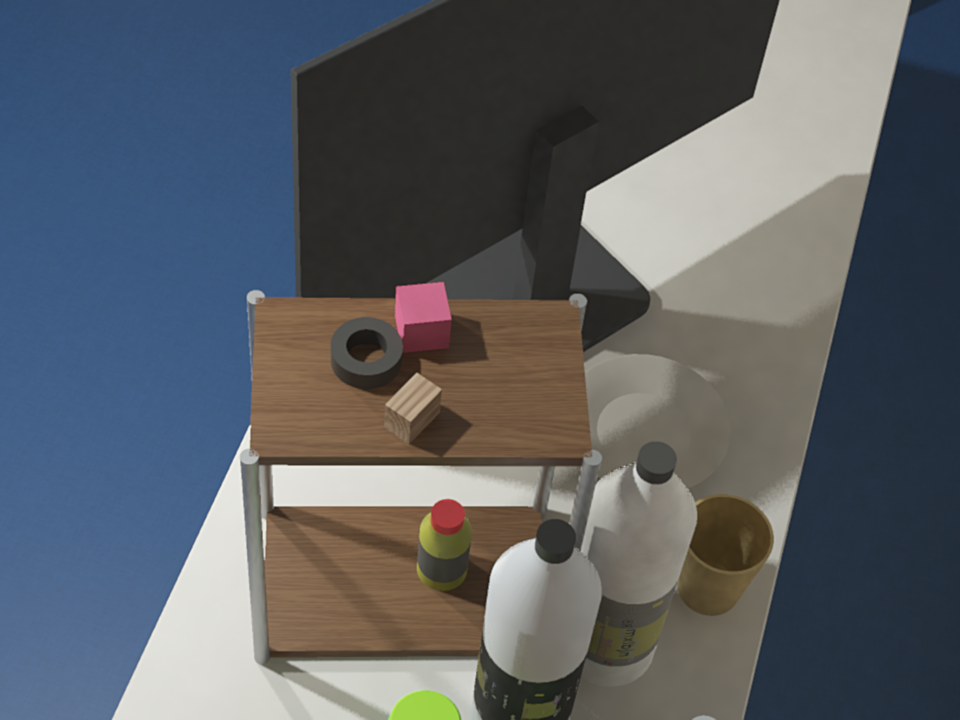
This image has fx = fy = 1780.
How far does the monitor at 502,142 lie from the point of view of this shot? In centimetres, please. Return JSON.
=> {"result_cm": 160}
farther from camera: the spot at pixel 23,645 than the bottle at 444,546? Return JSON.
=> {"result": true}
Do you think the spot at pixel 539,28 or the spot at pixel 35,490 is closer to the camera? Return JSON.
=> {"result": "spot at pixel 539,28"}
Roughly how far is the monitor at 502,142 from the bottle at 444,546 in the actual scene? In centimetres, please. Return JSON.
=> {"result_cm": 36}
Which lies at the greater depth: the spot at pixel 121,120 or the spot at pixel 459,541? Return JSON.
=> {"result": "spot at pixel 121,120"}
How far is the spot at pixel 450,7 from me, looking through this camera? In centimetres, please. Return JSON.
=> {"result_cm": 141}
